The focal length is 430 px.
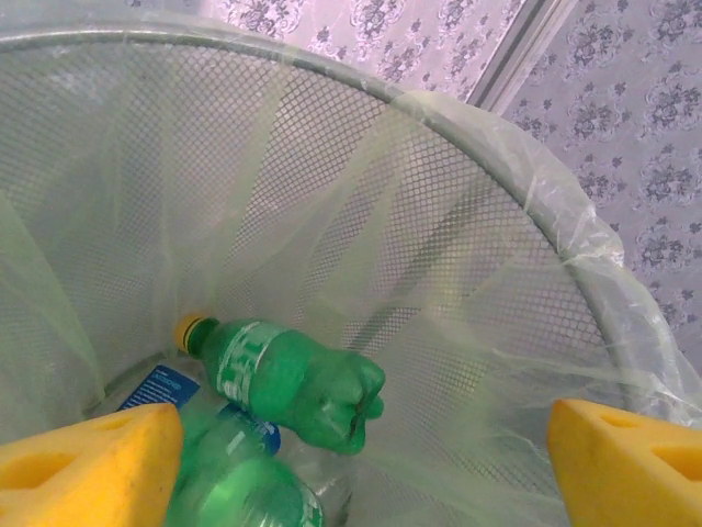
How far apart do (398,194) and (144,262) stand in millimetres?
157

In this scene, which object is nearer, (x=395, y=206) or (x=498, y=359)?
(x=498, y=359)

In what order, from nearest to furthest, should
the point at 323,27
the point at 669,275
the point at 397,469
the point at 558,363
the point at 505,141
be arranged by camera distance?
the point at 558,363 < the point at 505,141 < the point at 397,469 < the point at 323,27 < the point at 669,275

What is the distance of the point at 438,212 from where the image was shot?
21.5 cm

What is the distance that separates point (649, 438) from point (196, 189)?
224 mm

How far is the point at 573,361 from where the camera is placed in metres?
0.156

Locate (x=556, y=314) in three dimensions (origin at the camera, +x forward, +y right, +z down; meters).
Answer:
(0.167, 0.078, 0.020)

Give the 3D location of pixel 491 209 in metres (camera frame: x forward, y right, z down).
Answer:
(0.193, 0.061, -0.025)

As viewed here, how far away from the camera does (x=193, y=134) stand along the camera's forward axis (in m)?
0.208

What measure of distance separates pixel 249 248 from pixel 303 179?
0.068 m

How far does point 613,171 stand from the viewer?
21.10 inches

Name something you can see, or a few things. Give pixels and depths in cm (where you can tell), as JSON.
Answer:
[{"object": "green bottle", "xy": [291, 384]}, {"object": "bin", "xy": [439, 220], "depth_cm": 21.6}]

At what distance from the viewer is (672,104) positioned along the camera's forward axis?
0.464 meters

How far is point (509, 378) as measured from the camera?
0.183 meters

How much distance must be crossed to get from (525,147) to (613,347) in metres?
0.088

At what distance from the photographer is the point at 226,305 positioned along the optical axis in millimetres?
324

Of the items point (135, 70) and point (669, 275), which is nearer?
point (135, 70)

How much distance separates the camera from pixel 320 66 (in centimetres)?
19.4
